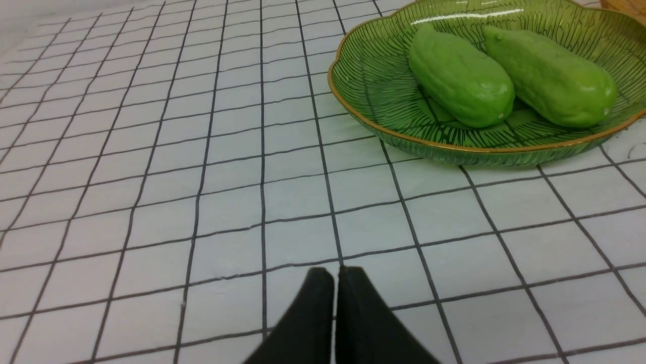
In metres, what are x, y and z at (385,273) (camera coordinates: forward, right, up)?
(0.261, 0.035, -0.049)

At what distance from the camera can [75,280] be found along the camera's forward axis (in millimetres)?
286

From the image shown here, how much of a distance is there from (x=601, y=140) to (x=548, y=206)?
0.169 feet

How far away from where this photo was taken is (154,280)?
27.8cm

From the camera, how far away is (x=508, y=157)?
28.5cm

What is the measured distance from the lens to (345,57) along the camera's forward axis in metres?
0.395

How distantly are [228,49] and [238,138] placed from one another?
0.185m

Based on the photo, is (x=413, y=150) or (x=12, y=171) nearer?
(x=413, y=150)

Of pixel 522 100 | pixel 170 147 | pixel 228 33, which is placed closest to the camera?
pixel 522 100

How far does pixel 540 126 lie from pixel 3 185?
0.425 m

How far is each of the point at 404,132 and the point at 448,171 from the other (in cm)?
5.7

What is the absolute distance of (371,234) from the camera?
0.285 metres

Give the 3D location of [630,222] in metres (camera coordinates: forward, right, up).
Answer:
(0.270, 0.180, -0.020)

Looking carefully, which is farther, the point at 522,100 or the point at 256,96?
the point at 256,96

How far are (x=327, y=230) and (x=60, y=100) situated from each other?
1.158 ft

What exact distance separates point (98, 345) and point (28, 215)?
0.149m

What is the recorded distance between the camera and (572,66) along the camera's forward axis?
313 mm

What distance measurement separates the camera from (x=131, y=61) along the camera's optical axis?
52.8cm

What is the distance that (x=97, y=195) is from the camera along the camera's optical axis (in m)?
0.348

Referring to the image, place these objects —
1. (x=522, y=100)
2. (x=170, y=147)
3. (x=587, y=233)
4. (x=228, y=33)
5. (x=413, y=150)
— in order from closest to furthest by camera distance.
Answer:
(x=587, y=233) < (x=413, y=150) < (x=522, y=100) < (x=170, y=147) < (x=228, y=33)

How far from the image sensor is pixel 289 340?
0.265 ft

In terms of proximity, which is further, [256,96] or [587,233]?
[256,96]

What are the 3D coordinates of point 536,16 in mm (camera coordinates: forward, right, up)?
(420, 194, 156)
